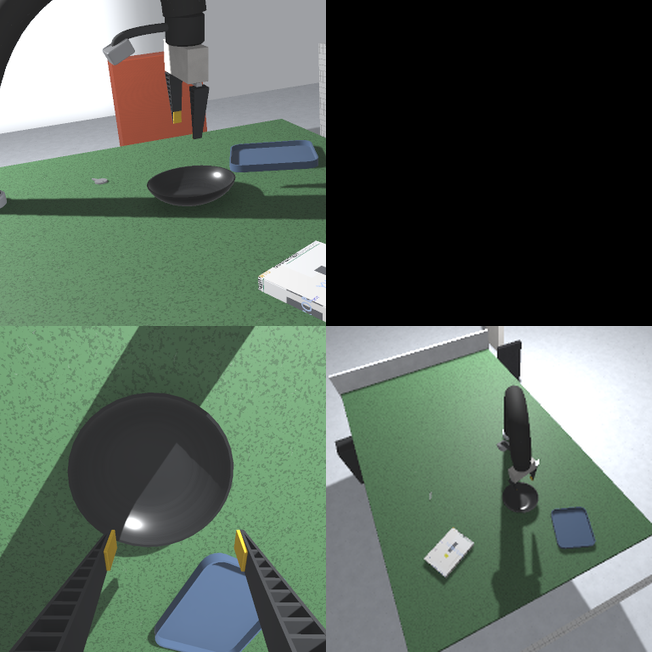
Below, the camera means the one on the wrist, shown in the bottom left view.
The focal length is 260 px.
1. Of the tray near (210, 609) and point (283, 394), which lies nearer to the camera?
point (283, 394)
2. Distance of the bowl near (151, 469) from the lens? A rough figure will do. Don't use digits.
twenty-eight centimetres
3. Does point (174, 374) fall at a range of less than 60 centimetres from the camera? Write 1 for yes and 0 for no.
1
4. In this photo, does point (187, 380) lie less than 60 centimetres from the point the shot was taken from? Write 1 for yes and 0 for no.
1
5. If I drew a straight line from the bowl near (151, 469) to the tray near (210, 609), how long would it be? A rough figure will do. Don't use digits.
twenty-four centimetres
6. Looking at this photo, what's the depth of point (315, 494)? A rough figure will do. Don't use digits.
thirty-two centimetres
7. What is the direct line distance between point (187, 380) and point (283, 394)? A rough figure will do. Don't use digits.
ten centimetres
